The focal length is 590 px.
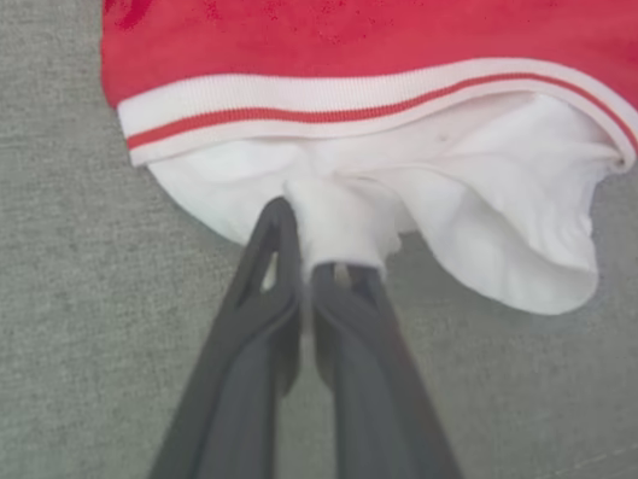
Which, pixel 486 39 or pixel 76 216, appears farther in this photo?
pixel 486 39

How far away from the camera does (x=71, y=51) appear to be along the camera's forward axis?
0.539ft

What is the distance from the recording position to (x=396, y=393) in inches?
2.72

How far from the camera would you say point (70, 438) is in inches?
5.61

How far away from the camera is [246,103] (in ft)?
0.527

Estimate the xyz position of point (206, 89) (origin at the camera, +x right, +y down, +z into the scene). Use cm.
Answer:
(-3.1, -4.2, 16.0)

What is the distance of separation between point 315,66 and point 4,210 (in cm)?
9.2

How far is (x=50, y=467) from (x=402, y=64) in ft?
0.455

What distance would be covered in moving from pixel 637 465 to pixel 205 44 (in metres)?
0.177

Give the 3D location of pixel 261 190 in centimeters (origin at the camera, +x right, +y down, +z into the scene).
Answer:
(-1.5, -1.3, 15.5)

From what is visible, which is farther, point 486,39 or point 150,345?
point 486,39

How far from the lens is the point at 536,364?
177 millimetres

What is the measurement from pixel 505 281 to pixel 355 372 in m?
0.101

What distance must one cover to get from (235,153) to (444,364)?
0.083m

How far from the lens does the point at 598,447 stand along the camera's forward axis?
6.94 inches

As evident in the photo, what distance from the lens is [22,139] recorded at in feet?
0.514

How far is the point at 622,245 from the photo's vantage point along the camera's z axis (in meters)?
0.182

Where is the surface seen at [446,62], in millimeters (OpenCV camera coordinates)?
(39, -54, 172)

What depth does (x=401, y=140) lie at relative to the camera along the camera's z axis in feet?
0.540

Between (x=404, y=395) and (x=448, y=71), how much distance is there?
12.4cm
